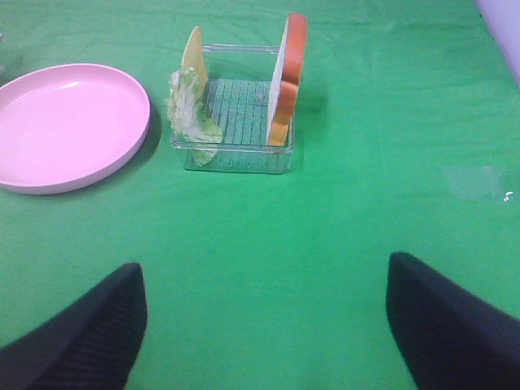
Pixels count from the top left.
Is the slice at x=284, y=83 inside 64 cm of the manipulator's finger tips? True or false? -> True.
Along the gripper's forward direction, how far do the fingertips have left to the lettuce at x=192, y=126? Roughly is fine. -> 14 in.
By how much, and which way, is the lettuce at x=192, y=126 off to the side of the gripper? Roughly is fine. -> Left 3 in.
